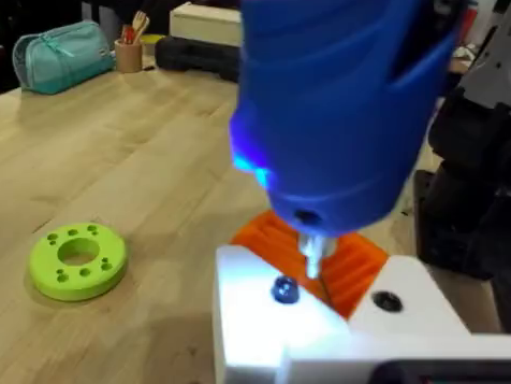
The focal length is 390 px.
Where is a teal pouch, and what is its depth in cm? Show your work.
Location: (62, 56)
Endpoints: (55, 28), (69, 86)
Apparent span = √((69 − 55)² + (86 − 28)²) = 60 px
Actual span ≈ 11.1 cm
Distance from the camera = focal length × actual span ÷ apparent span = 390 × 11.1 ÷ 60 = 72.2 cm
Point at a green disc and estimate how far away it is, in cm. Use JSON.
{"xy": [78, 256], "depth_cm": 38.0}
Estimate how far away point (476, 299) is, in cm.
37.4
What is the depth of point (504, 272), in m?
1.409
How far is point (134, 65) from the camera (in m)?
0.838
